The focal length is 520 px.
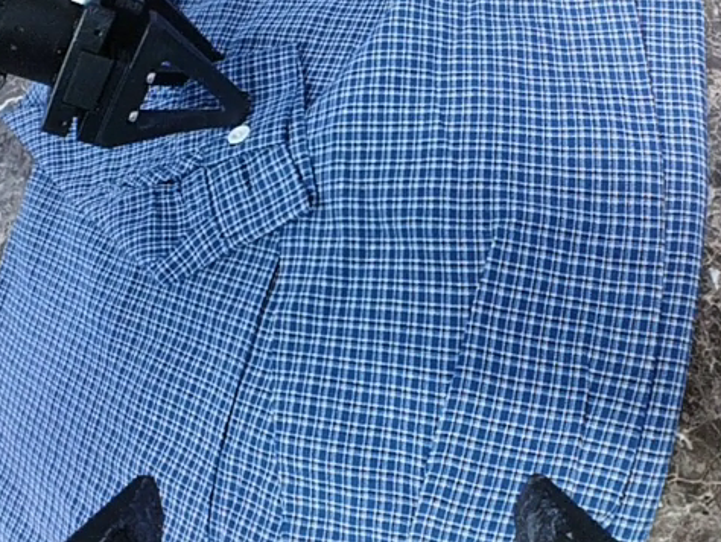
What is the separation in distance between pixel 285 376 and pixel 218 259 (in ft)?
0.244

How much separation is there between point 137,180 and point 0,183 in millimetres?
193

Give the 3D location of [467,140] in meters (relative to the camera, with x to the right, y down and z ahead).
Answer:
(0.047, -0.056, 0.219)

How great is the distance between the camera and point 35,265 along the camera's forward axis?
1.032 feet

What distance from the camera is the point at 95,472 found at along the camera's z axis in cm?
25.9

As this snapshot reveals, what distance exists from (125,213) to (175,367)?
94 mm

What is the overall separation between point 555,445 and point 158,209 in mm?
228

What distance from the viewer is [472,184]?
0.215 m

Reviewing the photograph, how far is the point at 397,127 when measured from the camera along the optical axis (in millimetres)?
230

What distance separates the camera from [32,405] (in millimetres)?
288

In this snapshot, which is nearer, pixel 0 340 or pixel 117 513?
pixel 117 513

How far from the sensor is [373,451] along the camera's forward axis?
0.209m

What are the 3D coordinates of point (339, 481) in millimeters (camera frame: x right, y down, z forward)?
(-8, 89, 208)

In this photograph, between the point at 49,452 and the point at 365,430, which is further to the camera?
the point at 49,452

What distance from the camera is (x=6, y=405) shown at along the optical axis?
297mm

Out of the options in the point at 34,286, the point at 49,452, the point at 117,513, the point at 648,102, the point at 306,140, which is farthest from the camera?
the point at 34,286

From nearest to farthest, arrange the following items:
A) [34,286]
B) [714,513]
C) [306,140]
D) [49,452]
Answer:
1. [714,513]
2. [306,140]
3. [49,452]
4. [34,286]

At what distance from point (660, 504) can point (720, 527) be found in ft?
0.099

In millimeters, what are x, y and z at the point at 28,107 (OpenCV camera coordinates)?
(-261, -126, 337)

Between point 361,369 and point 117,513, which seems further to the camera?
point 361,369

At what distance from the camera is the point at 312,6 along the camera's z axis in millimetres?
282

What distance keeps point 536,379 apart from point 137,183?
0.235 meters

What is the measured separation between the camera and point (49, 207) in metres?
0.324
